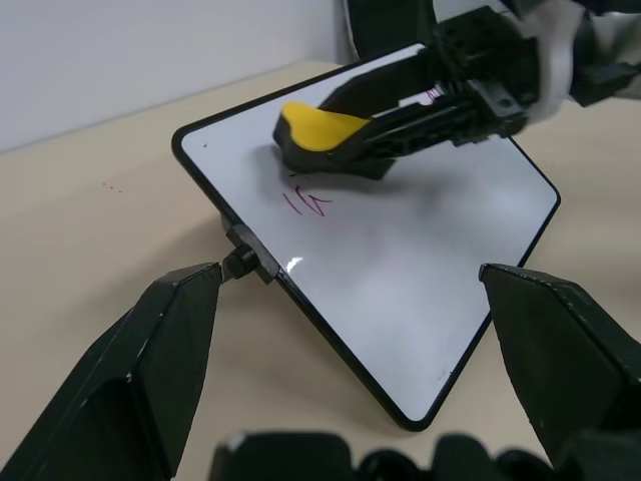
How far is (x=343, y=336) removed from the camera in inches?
7.89

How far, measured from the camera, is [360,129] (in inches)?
7.70

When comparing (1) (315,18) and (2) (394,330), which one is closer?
(2) (394,330)

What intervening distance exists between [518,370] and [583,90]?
17.2 cm

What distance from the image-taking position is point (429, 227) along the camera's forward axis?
0.864ft

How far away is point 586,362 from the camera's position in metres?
0.065

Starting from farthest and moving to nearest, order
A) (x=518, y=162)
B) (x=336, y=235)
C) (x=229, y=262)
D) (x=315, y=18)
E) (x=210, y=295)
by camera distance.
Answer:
1. (x=315, y=18)
2. (x=518, y=162)
3. (x=336, y=235)
4. (x=229, y=262)
5. (x=210, y=295)

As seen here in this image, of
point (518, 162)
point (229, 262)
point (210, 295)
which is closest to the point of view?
point (210, 295)

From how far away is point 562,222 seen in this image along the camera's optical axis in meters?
0.345

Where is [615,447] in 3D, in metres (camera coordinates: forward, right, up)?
(0.050, 0.038, -0.026)

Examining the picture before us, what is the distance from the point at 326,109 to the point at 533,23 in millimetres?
107

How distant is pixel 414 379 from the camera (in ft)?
0.681

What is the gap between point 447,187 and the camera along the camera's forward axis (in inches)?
11.42

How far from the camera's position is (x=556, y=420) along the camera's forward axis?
0.072 meters

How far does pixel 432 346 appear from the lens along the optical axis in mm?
223

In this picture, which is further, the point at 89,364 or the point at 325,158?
the point at 325,158

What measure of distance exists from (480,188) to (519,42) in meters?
0.141

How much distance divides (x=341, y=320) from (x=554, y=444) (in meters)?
0.136

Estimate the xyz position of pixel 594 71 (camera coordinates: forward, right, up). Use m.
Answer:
(0.188, 0.133, 0.084)

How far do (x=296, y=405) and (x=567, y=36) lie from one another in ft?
0.745

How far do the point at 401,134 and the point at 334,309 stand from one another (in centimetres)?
9.4

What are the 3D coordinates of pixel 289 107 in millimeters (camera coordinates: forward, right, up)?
(205, -16, 71)

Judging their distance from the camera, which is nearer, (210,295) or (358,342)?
(210,295)
